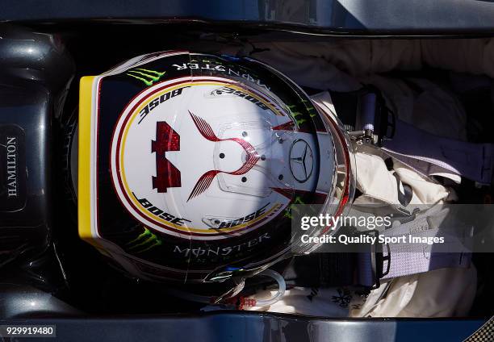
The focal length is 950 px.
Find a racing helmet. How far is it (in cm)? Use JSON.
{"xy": [203, 164], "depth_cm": 109.3}
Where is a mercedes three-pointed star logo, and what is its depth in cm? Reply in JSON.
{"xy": [301, 160], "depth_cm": 113.0}
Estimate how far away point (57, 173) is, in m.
1.173
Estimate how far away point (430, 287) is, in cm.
132.4
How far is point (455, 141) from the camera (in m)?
1.361
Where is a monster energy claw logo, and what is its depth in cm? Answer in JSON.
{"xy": [145, 75], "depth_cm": 112.8}
